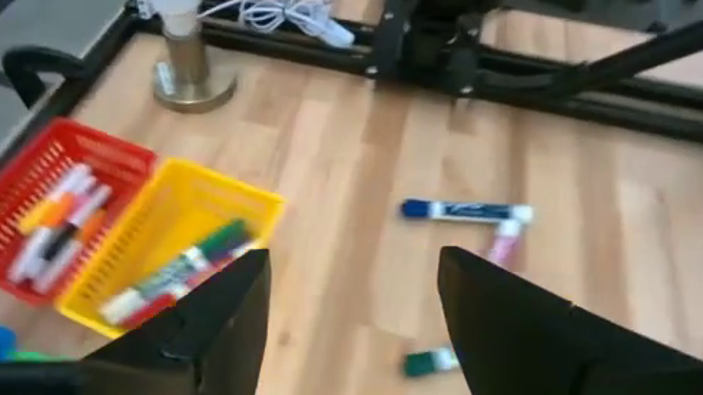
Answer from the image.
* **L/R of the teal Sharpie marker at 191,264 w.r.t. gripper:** Left
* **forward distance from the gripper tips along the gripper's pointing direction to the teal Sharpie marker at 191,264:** 250 mm
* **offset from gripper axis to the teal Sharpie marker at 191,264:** 117 mm left, 137 mm down
